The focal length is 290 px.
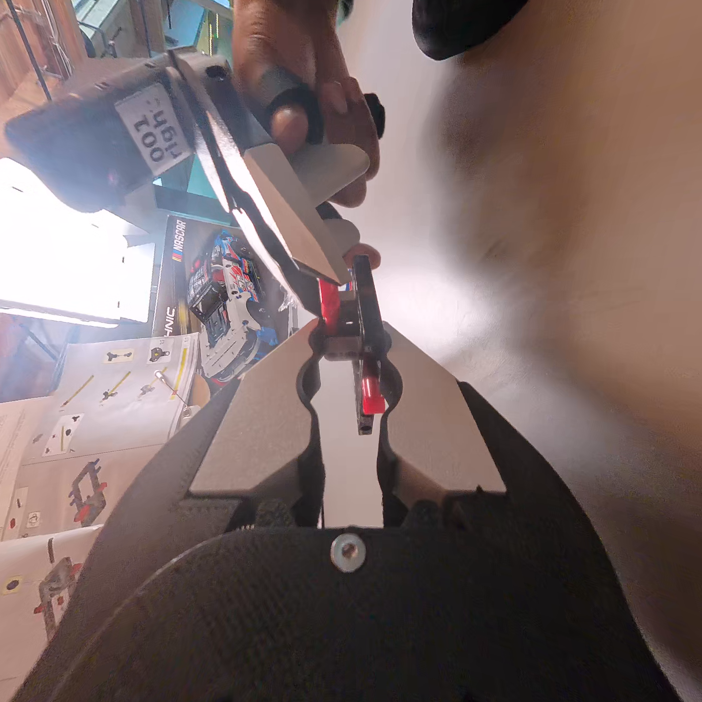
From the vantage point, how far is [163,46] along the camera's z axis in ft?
14.784

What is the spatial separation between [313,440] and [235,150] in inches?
4.81

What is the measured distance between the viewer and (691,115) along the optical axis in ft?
0.263

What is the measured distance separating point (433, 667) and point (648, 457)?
8.6 centimetres

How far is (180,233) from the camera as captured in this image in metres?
0.625

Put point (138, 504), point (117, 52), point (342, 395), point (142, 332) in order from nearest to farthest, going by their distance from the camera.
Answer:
point (138, 504) → point (342, 395) → point (142, 332) → point (117, 52)

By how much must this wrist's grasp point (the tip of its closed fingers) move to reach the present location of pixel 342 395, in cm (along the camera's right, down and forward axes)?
(-0.9, 6.1, 16.1)

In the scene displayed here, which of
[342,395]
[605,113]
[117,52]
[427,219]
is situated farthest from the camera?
[117,52]

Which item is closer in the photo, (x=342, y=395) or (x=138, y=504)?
(x=138, y=504)

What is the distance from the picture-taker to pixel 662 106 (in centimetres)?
8.6

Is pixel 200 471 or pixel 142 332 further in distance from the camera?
pixel 142 332

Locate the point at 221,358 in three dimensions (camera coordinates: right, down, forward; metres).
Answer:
(-0.267, 0.016, 0.605)

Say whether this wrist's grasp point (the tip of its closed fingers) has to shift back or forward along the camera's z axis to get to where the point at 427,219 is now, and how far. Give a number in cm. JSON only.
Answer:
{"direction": "forward", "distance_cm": 3.9}

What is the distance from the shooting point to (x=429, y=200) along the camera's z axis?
192 mm

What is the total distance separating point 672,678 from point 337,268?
15.2 cm

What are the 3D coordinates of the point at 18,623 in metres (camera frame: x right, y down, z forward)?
(-0.327, 0.269, 0.290)

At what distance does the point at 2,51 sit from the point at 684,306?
5.830 meters

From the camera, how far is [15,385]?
3.595 m

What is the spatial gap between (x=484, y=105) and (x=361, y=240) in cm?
15.5

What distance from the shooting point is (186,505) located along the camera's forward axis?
61 mm

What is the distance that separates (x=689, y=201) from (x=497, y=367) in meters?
0.076

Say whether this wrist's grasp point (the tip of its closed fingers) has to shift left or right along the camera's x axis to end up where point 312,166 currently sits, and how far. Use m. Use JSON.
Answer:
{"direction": "left", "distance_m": 0.018}

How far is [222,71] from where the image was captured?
4.89 inches

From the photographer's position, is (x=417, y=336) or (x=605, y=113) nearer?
(x=605, y=113)

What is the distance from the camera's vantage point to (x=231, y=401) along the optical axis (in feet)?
0.283

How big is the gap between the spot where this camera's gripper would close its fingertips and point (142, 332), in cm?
60.0

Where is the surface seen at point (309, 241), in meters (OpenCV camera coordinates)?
(-0.016, -0.044, 0.117)
